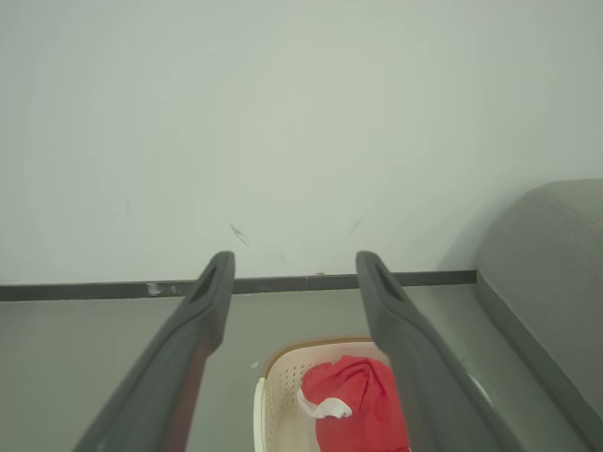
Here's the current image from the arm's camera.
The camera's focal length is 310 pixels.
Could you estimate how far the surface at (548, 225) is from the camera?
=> Roughly 536 mm
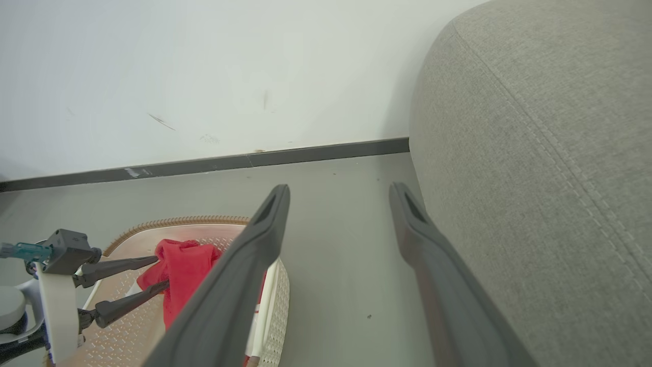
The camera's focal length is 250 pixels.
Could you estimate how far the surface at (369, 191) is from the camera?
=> Roughly 566 mm
